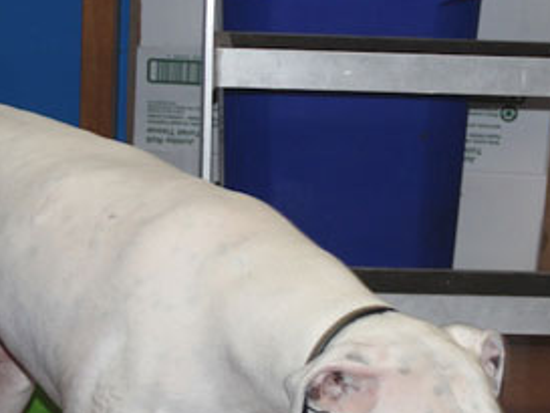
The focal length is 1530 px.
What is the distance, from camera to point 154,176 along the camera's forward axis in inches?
70.7

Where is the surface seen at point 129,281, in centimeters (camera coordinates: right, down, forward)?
(-15, 8, 163)

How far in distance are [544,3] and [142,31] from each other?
80 cm

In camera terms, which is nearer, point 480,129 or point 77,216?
point 77,216

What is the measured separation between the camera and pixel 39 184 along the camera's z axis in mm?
1768

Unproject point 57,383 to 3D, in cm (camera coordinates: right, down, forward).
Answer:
(-24, 20, 172)

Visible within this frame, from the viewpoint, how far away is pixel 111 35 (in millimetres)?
2417

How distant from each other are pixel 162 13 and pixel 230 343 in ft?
5.16

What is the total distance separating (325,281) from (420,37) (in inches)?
41.7

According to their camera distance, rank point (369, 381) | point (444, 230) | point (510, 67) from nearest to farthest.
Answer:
1. point (369, 381)
2. point (510, 67)
3. point (444, 230)

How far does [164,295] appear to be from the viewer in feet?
5.28

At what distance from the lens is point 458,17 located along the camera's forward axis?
2646mm

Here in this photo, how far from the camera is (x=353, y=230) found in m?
2.76

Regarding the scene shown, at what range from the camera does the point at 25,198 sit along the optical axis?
1.76 metres

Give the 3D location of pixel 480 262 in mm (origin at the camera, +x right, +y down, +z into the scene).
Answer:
(430, 118, 3195)

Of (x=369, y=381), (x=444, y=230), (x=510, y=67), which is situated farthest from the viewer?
(x=444, y=230)

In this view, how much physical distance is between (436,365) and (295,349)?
5.6 inches

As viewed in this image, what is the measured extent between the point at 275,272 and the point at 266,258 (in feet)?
0.08

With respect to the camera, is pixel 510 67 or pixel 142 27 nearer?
pixel 510 67

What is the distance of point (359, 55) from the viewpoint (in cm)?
229

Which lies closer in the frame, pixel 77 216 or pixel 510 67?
pixel 77 216

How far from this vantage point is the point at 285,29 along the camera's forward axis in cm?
262

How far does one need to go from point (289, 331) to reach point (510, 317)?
88cm
